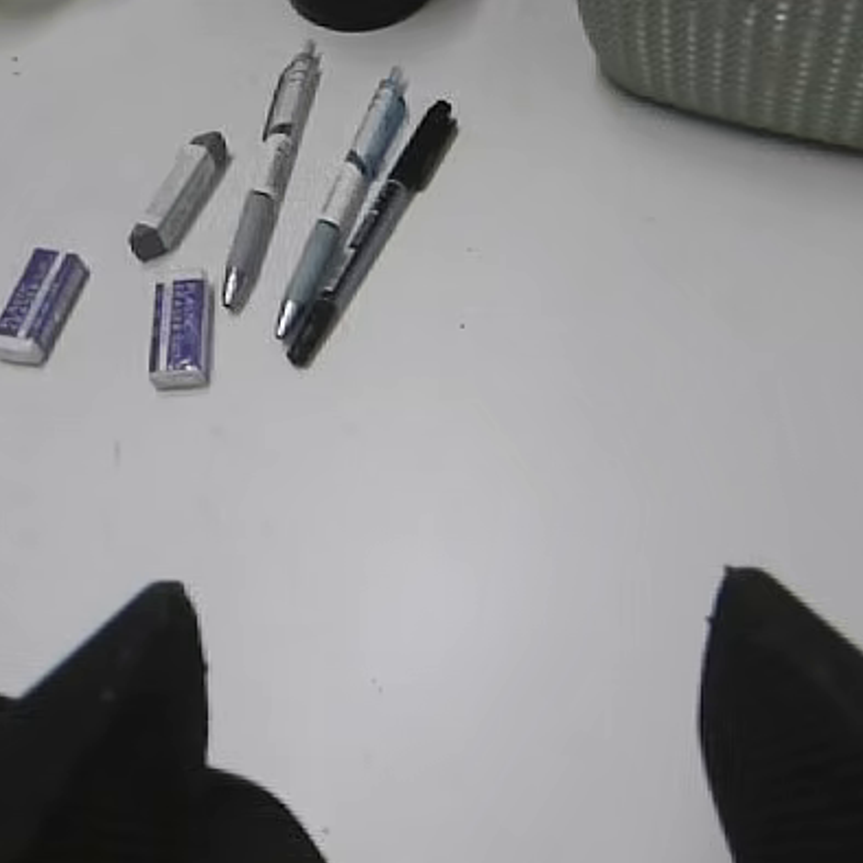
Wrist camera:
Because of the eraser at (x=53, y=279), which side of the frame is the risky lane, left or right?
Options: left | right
left
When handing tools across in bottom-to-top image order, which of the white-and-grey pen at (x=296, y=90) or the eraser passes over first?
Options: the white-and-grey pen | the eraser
the eraser
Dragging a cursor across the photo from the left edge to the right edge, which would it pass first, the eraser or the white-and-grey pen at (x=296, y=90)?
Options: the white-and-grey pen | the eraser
the eraser
